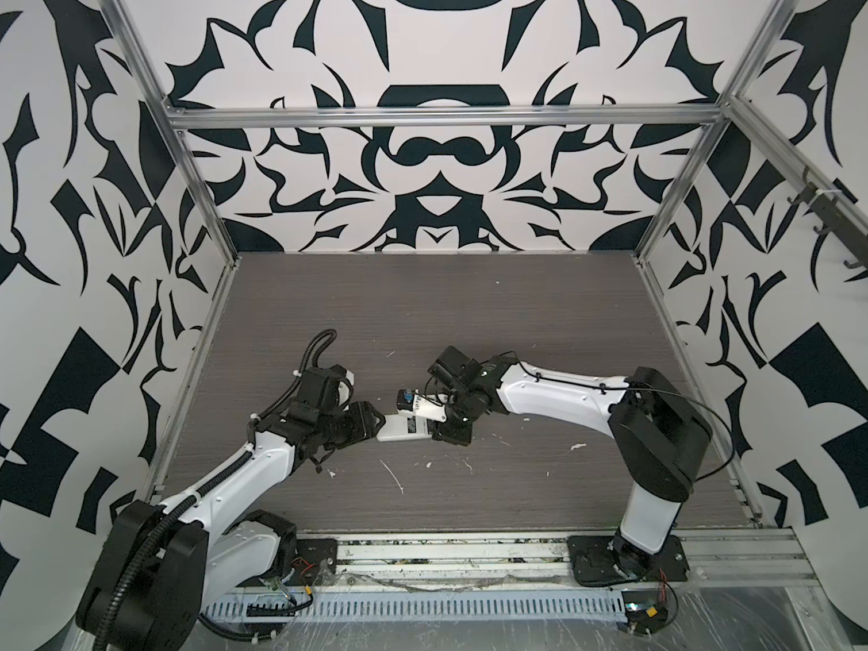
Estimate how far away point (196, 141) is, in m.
0.993
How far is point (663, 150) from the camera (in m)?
1.027
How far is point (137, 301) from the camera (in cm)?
87.2
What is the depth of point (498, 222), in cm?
119.9
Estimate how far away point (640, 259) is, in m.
1.254
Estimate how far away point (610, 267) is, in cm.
122.6
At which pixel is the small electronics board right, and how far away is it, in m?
(647, 612), 0.717 m
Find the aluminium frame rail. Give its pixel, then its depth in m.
(456, 118), 0.935 m
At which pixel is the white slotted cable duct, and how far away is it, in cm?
(586, 603), 72.3 cm
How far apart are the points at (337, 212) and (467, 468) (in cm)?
71.8
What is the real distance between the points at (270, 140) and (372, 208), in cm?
29.5
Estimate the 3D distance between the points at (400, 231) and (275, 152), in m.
0.385
